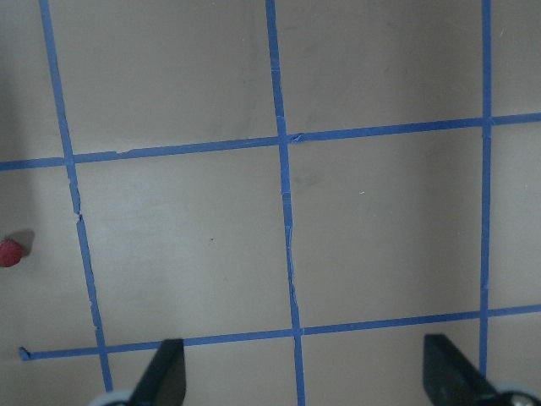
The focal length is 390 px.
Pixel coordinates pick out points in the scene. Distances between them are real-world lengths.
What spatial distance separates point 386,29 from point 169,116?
26.1cm

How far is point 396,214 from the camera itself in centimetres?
47.1

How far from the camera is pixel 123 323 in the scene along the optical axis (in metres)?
0.482

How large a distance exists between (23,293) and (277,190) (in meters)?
0.331

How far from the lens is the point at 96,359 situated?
0.489 m

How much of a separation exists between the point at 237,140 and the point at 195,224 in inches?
4.36

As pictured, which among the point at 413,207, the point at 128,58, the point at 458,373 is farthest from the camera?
the point at 413,207

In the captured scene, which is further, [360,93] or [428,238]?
[428,238]

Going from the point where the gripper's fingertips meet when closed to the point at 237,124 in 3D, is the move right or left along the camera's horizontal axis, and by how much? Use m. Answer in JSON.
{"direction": "left", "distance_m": 0.051}

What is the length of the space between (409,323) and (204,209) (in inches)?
11.53

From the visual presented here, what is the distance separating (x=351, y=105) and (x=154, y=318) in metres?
0.347

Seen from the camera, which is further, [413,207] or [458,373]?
[413,207]

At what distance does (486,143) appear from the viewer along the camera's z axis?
0.459 m

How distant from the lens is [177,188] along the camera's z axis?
1.502ft

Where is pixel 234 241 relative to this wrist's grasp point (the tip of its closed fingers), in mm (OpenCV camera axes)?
(-57, -13, 310)

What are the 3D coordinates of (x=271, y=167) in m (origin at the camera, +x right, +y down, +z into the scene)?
(0.000, -0.043, 0.457)

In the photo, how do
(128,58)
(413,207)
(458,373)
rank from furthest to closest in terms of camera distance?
1. (413,207)
2. (128,58)
3. (458,373)

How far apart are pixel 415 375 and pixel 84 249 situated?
443mm

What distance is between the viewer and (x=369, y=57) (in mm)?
440

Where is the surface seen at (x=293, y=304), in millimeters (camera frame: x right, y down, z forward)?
(27, 123, 486)

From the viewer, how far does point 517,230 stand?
47.8 cm

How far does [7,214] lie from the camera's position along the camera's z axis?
45.6 centimetres

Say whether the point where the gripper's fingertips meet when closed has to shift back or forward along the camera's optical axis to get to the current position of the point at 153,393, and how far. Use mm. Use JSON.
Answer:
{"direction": "back", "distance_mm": 50}

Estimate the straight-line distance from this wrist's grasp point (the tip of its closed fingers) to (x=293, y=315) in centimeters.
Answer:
33.8

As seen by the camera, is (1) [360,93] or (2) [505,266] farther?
(2) [505,266]

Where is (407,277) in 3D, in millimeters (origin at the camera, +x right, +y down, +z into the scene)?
(167, 91, 485)

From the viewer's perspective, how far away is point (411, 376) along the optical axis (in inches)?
19.99
